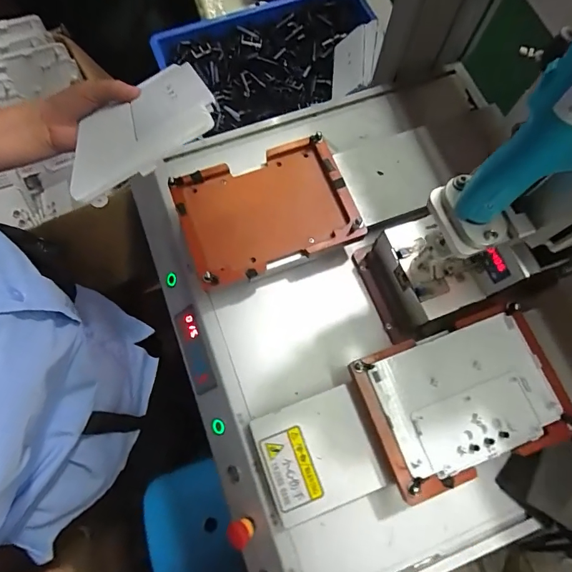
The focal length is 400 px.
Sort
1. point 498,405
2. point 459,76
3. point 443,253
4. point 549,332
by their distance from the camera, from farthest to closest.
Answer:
point 459,76, point 549,332, point 498,405, point 443,253

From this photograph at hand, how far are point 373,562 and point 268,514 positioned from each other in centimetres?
12.9

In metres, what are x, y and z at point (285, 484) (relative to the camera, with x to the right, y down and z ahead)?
(-0.001, 0.223, 0.448)

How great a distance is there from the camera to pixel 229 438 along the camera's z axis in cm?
49.9

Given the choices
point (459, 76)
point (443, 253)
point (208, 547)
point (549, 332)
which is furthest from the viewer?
point (208, 547)

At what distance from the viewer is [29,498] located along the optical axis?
358mm

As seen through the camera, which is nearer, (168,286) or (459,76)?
(168,286)

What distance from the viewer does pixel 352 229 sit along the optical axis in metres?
0.499

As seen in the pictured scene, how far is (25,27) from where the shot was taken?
0.721 meters

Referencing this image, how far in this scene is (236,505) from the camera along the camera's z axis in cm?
48.3

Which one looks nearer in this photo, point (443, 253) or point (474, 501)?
point (443, 253)

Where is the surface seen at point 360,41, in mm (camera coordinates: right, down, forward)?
(138, -452, 734)

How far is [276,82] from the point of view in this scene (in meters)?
0.786

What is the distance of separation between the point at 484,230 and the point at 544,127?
0.103 meters

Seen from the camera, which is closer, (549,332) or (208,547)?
(549,332)

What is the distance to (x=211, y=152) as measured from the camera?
2.029ft

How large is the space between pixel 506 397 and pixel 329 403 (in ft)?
0.653

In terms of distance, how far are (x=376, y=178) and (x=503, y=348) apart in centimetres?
28.0

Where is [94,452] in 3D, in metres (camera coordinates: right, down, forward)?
(-0.216, 0.187, 0.447)

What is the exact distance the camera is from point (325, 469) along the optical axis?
45.4 centimetres

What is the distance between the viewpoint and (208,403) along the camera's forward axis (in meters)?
0.516

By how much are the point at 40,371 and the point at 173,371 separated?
714mm

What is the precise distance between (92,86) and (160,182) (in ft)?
0.608
